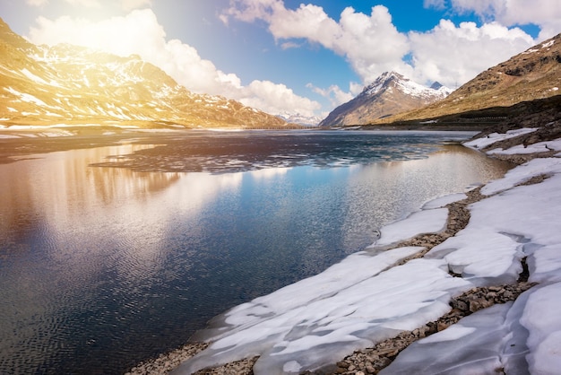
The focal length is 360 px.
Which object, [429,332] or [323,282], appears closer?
[429,332]

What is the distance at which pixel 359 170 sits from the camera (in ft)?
146

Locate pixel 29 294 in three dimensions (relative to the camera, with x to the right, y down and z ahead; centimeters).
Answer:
(-921, 392, 1306)

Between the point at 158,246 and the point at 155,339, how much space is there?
25.9 feet

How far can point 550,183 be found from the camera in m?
23.7

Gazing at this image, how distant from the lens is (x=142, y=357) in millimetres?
9734

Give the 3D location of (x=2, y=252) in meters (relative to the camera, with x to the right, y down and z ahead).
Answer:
(-13.59, 3.17, 17.41)

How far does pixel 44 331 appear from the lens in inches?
425

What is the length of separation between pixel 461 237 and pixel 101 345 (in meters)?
14.6

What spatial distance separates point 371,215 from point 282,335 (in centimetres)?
1472

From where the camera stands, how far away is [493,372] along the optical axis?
6.31 metres

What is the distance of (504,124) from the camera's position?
246ft

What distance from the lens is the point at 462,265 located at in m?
12.3

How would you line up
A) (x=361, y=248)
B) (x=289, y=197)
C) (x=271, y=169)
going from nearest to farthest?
1. (x=361, y=248)
2. (x=289, y=197)
3. (x=271, y=169)

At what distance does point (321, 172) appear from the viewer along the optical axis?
140ft

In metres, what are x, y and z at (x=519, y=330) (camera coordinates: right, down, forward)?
(4.85, 2.90, 7.24)

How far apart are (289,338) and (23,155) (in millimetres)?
71205

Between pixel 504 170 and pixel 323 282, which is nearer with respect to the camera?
pixel 323 282

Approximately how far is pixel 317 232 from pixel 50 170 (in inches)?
1532

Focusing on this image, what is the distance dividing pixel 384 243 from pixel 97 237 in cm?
1509

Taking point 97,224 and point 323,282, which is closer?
point 323,282

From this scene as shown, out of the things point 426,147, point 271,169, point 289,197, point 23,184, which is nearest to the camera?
point 289,197

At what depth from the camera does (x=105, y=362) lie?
9.56 metres
